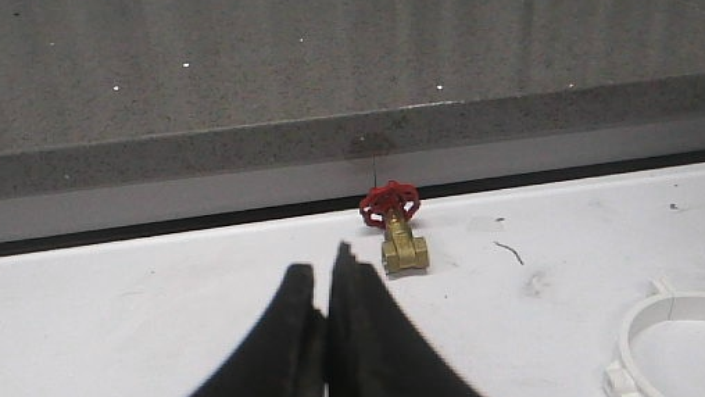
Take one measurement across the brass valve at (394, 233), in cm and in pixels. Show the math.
Actual span: about 7.2 cm
Endpoints: (386, 184), (400, 269)
Span in the image = sqrt((400 - 386)^2 + (269 - 184)^2) = 86 px
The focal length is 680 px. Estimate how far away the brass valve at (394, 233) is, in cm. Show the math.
Depth = focal length * actual span / span in the image = 680 * 7.2 / 86 = 56.9 cm
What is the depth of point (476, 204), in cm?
60.7
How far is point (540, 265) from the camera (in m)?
0.528
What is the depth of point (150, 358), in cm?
47.1
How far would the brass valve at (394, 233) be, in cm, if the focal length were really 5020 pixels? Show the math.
Depth = focal length * actual span / span in the image = 5020 * 7.2 / 86 = 420.3 cm
